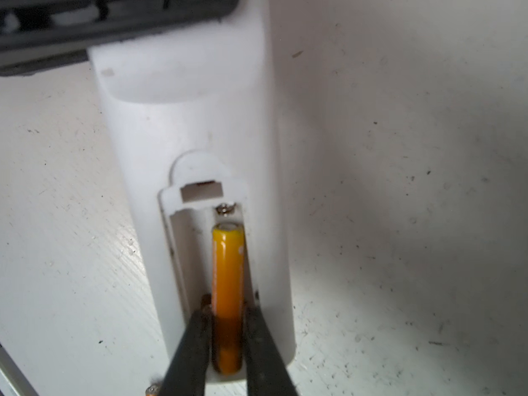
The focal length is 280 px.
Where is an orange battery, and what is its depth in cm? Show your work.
Position in the image: (229, 235)
Endpoints: (226, 374), (228, 222)
Apparent size = √((228 − 226)² + (374 − 222)²) = 152 px
Actual size ≈ 4.5 cm
Depth = focal length × actual size / apparent size = 280 × 4.5 / 152 = 8.3 cm
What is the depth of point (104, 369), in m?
0.19
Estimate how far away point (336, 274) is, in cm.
17.9
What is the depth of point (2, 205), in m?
0.22
